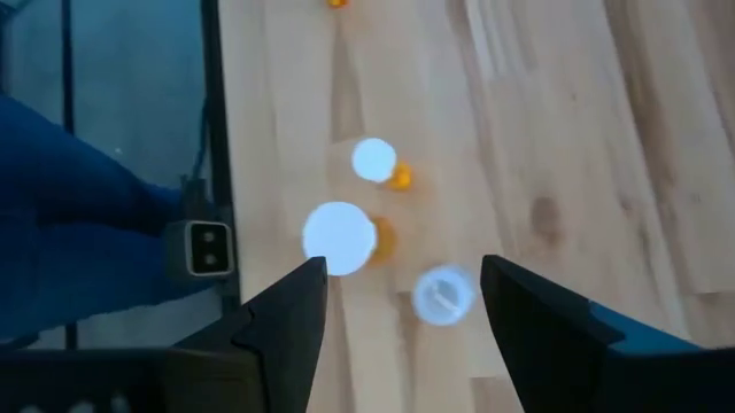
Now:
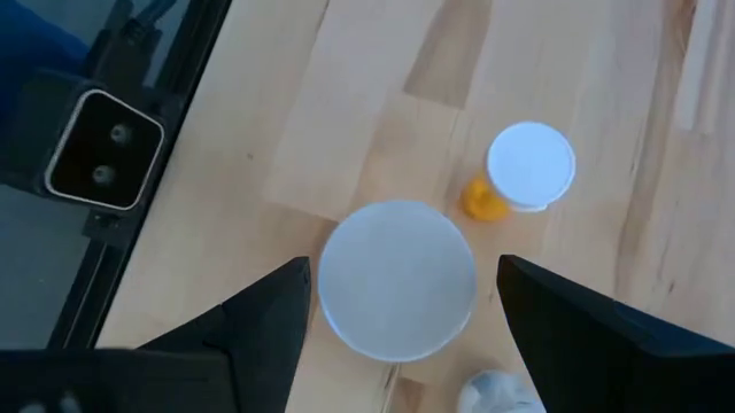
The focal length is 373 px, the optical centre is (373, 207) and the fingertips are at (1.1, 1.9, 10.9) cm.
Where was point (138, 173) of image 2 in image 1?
[224, 252]
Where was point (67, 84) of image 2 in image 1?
[180, 225]
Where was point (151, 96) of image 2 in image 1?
[214, 213]
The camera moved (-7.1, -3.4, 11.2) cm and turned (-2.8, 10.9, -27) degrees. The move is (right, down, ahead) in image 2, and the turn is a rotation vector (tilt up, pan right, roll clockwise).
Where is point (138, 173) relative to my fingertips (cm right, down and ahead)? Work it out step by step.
Match in image 1: (224, 252)
Lens distortion: small
Corrected for the turn = (224, 252) rotated by (2.8, -10.9, 27) degrees = (136, 140)
Disparity in y = 140 - 173 = -33 px
Pixels from centre = 140 - 207 = -67 px
Depth = (focal length * move down - pixels from centre * move ahead) / disparity = (373 * (-3.4) - (-67) * 11.2) / (-33) = (-1268.2 - (-750.4)) / (-33) = -517.8 / (-33) = 15.7 cm
Right of the camera ≈ -10.0 cm
Down from the camera ≈ -1.4 cm
Offset = (right, down, depth) - fingertips = (-10.0, -1.4, 15.7) - (1.1, 1.9, 10.9) = (-11.1, -3.3, 4.8) cm
Between the fingers? no
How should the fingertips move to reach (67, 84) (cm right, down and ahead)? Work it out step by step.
Match in image 1: (180, 225)
Lens distortion: small, but there's too little parallax to triangulate reliably
Depth ≈ 12.4 cm
Right of the camera ≈ -10.3 cm
Down from the camera ≈ -4.2 cm
Offset = (right, down, depth) - fingertips = (-10.3, -4.2, 12.4) - (1.1, 1.9, 10.9) = (-11.4, -6.1, 1.5) cm
Between the fingers? no
